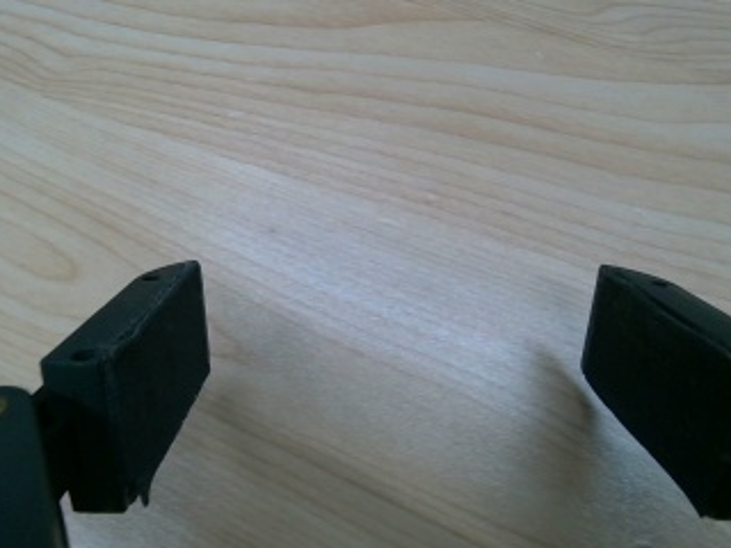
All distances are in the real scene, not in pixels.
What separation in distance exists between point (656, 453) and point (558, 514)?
1.07 inches

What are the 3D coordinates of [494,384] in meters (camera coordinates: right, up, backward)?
(0.028, -0.024, -0.107)

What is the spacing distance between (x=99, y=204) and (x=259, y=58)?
6.9cm

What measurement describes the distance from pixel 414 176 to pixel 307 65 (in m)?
0.056

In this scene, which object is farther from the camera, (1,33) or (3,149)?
(1,33)

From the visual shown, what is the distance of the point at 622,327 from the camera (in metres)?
0.083

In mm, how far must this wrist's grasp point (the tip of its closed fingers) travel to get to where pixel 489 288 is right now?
24

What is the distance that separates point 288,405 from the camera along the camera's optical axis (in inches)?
4.15

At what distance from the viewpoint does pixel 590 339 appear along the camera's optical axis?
0.315 feet

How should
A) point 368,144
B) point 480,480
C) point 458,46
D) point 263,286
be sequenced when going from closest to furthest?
point 480,480 → point 263,286 → point 368,144 → point 458,46

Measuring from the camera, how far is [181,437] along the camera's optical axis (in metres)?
0.102

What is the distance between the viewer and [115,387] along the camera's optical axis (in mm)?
63

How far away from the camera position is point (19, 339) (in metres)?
0.113

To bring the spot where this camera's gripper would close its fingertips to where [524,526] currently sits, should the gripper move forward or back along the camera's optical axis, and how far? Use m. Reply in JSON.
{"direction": "back", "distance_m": 0.019}

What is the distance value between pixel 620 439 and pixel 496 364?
1.10 inches

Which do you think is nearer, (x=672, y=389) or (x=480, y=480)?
(x=672, y=389)

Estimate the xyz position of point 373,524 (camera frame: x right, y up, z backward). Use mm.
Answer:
(1, -48, -94)

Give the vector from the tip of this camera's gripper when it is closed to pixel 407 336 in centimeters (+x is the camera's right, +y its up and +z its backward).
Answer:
(0.3, -0.8, 0.0)

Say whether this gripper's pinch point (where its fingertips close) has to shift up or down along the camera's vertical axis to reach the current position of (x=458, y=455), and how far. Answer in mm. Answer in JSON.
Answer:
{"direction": "down", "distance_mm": 30}

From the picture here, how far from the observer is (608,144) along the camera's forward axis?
140mm

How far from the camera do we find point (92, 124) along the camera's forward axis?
0.147 m

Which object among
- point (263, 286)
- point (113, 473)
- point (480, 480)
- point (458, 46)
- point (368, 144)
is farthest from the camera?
point (458, 46)

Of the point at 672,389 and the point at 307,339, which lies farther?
the point at 307,339

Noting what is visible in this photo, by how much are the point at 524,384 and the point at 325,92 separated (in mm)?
102

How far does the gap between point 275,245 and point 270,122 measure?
43 millimetres

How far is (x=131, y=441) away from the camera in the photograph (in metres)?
0.066

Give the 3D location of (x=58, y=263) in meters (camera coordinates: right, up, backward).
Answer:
(-0.078, 0.003, -0.123)
